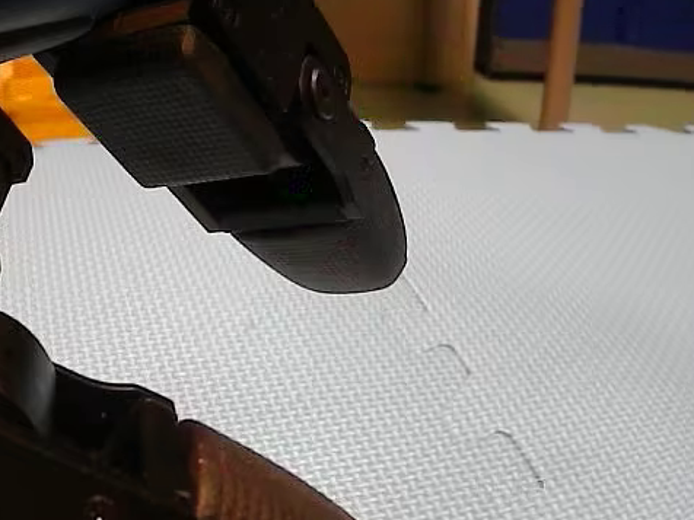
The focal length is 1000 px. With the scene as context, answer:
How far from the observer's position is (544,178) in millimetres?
557

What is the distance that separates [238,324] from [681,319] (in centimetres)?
19.7

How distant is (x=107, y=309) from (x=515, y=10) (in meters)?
2.440

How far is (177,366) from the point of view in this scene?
0.356 meters

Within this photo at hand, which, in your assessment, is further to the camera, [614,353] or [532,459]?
[614,353]

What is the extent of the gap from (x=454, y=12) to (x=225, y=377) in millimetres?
2292

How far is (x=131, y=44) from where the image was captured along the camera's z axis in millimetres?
104

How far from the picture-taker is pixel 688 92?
2.740 m

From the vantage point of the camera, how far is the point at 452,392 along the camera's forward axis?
35.5 cm

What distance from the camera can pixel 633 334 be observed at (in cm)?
40.1

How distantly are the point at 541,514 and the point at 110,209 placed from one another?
274 millimetres

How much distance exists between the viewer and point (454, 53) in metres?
2.560

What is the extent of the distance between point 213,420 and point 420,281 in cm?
13.6

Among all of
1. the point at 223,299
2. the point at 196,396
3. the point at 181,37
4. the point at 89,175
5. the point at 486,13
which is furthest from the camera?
the point at 486,13

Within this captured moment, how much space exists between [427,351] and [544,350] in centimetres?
4.8

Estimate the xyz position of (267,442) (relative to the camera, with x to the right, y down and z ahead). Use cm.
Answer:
(-2.6, 5.9, 32.0)

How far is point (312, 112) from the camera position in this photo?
4.79 inches

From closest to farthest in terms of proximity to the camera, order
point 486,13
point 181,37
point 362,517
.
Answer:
1. point 181,37
2. point 362,517
3. point 486,13

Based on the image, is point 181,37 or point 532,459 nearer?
point 181,37

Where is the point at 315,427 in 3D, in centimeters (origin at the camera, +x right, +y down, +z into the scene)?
(-1.0, 5.6, 33.0)

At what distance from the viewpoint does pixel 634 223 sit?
512 millimetres

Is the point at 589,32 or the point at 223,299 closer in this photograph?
the point at 223,299

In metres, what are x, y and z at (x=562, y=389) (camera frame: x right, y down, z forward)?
(0.082, 0.048, 0.360)
